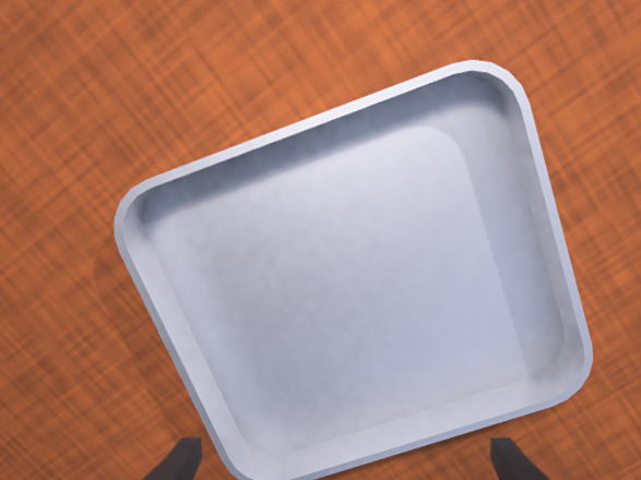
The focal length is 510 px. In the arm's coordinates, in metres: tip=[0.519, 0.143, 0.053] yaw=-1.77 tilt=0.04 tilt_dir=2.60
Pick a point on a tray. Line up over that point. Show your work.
Tray: at (364, 278)
Spot straight below the gripper: (349, 281)
Error right in the image ≈ 0.006 m
Error up in the image ≈ 0.001 m
Image right, in the arm's axes = (cos(yaw), sin(yaw)) = (cos(-1.77), sin(-1.77)) = (-0.198, -0.980)
Image up, in the arm's axes = (-sin(yaw), cos(yaw)) = (0.980, -0.198)
Move = error right × image right + error up × image up = 0.006 × (-0.198, -0.980) + 0.001 × (0.980, -0.198) = (0.000, -0.006) m
Goal = tip + move = (0.519, 0.143) + (0.000, -0.006) = (0.519, 0.137) m
Distance to move = √(0.000² + (-0.006)²) = 0.006 m
Lined up already (within 0.02 m)? 0.006 < 0.02, so yes
